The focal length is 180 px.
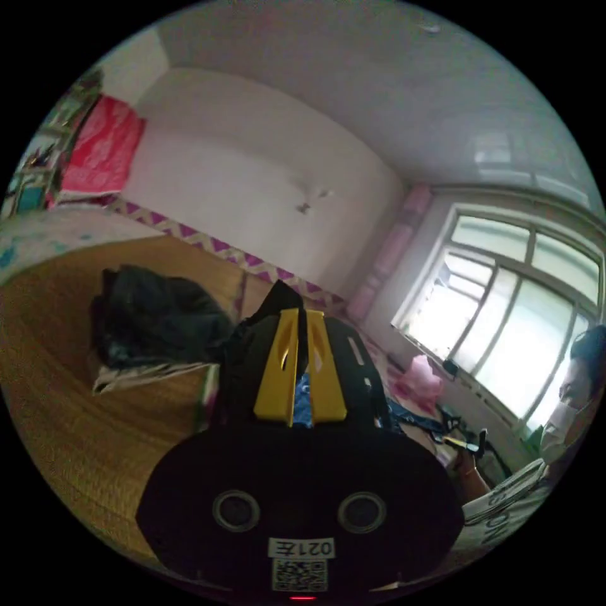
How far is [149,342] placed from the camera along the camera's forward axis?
0.395 metres

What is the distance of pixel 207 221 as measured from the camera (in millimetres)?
2030

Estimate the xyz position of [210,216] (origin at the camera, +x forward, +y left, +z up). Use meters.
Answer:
(2.014, 1.305, 1.231)

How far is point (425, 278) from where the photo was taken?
2.254 m

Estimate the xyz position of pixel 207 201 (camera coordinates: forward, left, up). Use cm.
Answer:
(191.4, 133.4, 141.1)

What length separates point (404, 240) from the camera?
2626 mm

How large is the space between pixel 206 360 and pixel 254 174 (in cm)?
253.0

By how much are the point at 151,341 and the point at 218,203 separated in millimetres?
2303

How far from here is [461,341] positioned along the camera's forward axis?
1.568 meters

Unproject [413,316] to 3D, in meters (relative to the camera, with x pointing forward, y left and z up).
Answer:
(2.254, -1.493, -0.122)

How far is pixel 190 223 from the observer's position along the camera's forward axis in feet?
6.330

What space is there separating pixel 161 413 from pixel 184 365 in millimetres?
189

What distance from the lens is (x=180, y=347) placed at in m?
0.478

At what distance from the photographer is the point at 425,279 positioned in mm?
2251

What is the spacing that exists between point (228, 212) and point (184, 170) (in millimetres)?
887

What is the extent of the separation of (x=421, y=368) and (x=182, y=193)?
132.94 inches

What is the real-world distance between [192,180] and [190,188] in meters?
0.116

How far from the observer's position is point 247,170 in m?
1.946
